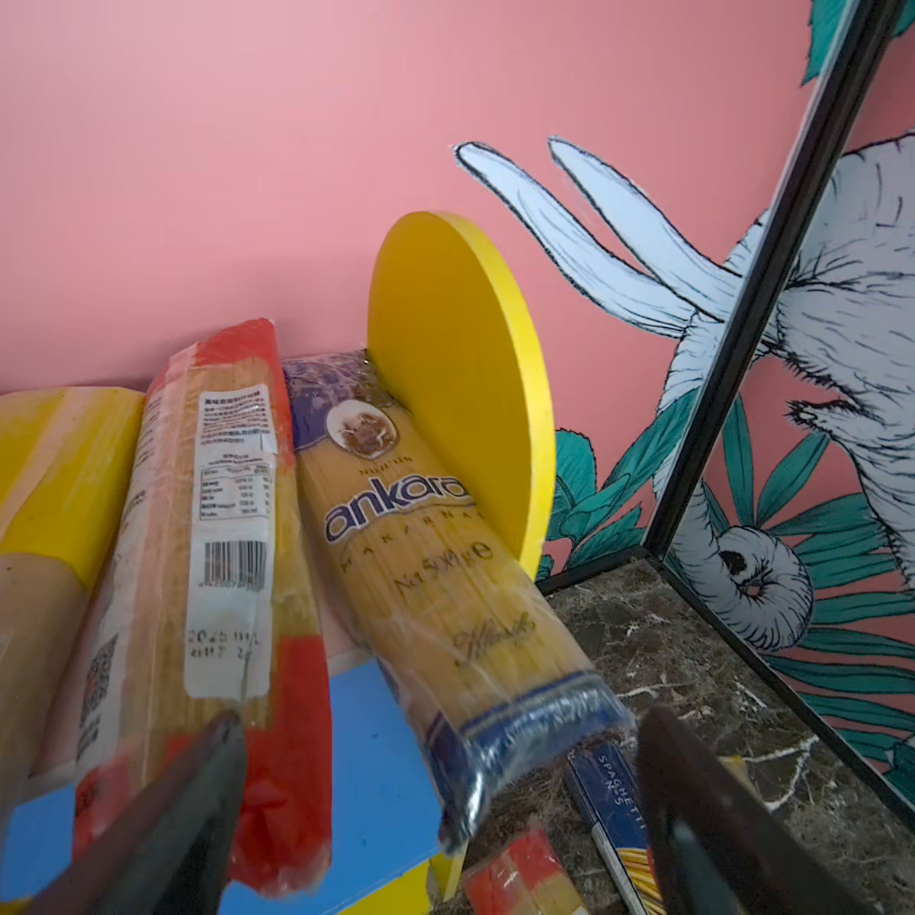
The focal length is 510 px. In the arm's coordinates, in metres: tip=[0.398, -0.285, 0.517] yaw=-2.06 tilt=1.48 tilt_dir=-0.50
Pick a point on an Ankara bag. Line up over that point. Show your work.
Ankara bag: pixel (434, 578)
Going straight down, the gripper lands at: (414, 885)
Error right in the picture ~ 0.006 m
Error up in the picture ~ 0.091 m
Picture right, in the arm's axes = (cos(yaw), sin(yaw)) = (cos(-2.06), sin(-2.06)) = (-0.470, -0.883)
Picture up, in the arm's axes = (-sin(yaw), cos(yaw)) = (0.883, -0.470)
Move = error right * picture right + error up * picture up = 0.006 * (-0.470, -0.883) + 0.091 * (0.883, -0.470) = (0.078, -0.048) m
New position = tip + move = (0.398, -0.285) + (0.078, -0.048) = (0.476, -0.333) m
Distance to move = sqrt(0.078**2 + (-0.048)**2) = 0.092 m
Lined up before moving (within 0.02 m)? 0.092 >= 0.02, so no
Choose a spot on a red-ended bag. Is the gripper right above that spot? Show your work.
Red-ended bag: pixel (228, 555)
Going straight down, the gripper lands at: (414, 885)
Error right in the picture ~ -0.074 m
Error up in the picture ~ 0.095 m
Picture right, in the arm's axes = (cos(yaw), sin(yaw)) = (cos(-2.06), sin(-2.06)) = (-0.470, -0.883)
Picture up, in the arm's axes = (-sin(yaw), cos(yaw)) = (0.883, -0.470)
Move = error right * picture right + error up * picture up = -0.074 * (-0.470, -0.883) + 0.095 * (0.883, -0.470) = (0.119, 0.021) m
New position = tip + move = (0.398, -0.285) + (0.119, 0.021) = (0.517, -0.264) m
Distance to move = sqrt(0.119**2 + 0.021**2) = 0.121 m
Lined up (within 0.02 m)? 0.121 >= 0.02, so no
